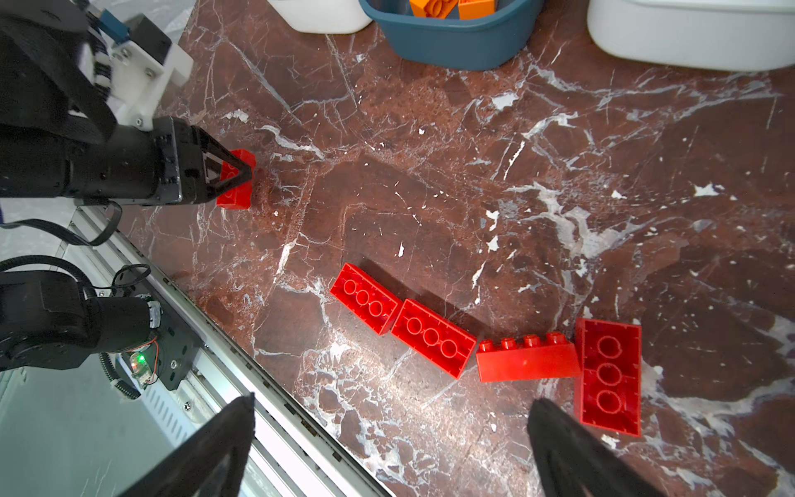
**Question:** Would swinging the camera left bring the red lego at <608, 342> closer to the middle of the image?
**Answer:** no

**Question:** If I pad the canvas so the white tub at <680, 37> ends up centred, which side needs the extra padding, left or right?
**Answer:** right

